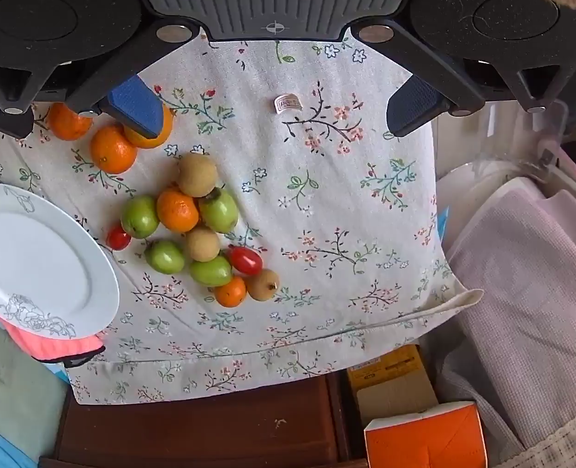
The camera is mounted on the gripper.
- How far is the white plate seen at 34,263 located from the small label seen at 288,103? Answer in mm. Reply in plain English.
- Roughly 281 millimeters.
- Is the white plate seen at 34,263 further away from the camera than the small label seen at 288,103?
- yes
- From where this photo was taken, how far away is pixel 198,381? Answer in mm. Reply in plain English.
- I'd say 404 millimeters.
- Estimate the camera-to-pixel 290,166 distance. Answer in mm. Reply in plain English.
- Pixel 290,166 sits about 247 millimeters away.
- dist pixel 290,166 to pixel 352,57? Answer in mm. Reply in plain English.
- My estimate is 90 millimeters.
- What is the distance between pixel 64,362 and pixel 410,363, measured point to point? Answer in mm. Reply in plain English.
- Close to 539 millimeters.
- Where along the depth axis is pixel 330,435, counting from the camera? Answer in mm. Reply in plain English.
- Depth: 365 millimeters.
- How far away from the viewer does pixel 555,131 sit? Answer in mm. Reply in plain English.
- That's 516 millimeters.
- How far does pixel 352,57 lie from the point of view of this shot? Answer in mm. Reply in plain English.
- Depth: 198 millimeters.
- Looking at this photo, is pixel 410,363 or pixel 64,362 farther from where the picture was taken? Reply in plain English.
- The farther one is pixel 410,363.
